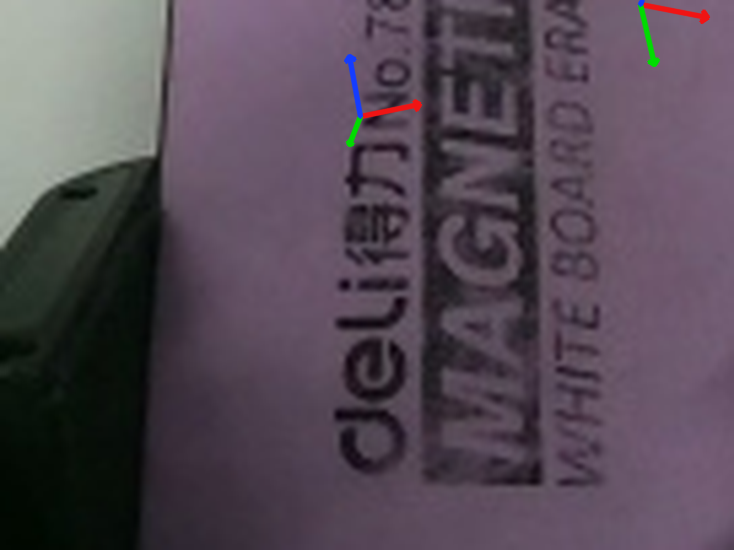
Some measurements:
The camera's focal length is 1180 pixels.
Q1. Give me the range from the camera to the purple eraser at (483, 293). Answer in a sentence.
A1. The purple eraser at (483, 293) lies at roughly 0.082 meters from the camera.

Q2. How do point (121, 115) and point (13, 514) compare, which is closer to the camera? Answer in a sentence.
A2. Between point (121, 115) and point (13, 514), the one closer to the camera is point (13, 514).

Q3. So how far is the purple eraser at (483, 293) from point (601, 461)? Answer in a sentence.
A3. The actual distance between the purple eraser at (483, 293) and point (601, 461) is close to 0.014 meters.

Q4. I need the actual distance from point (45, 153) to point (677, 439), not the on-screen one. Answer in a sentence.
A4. The 3D distance between point (45, 153) and point (677, 439) comes to 0.081 meters.

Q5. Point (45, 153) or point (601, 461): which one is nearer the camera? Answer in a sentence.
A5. Checking point (45, 153) against point (601, 461), the one with less depth is point (601, 461).

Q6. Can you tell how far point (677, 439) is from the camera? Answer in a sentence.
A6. The distance from the camera to point (677, 439) is 0.078 meters.

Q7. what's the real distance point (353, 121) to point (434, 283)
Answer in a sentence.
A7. The real-world distance between point (353, 121) and point (434, 283) is approximately 0.014 meters.

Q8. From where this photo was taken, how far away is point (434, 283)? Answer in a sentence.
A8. The distance from the camera to point (434, 283) is 0.082 meters.

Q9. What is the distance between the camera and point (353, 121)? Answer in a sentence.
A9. In camera coordinates, point (353, 121) has a depth of 0.086 meters.

